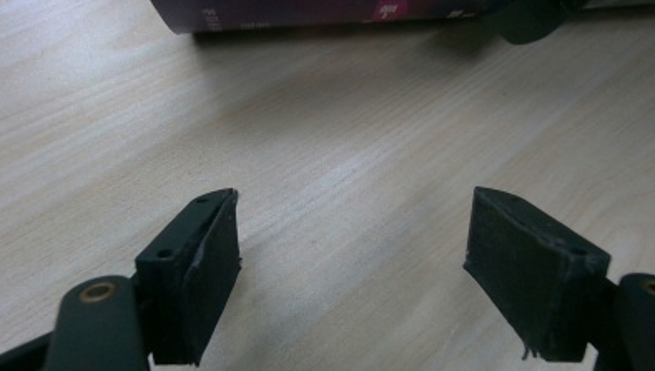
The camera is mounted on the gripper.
camera to the magazine at (306, 5) distance pls
Use cm. No need to be exact. Use a full sentence.
The photo places the magazine at (306, 5) at a depth of 14 cm.

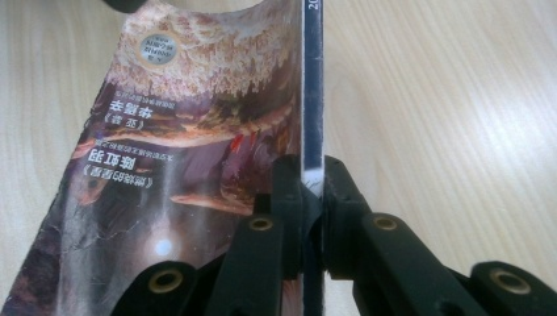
camera to the magazine at (199, 132) distance pls
Use cm. No need to be exact. Use a full sentence.
The photo places the magazine at (199, 132) at a depth of 18 cm.

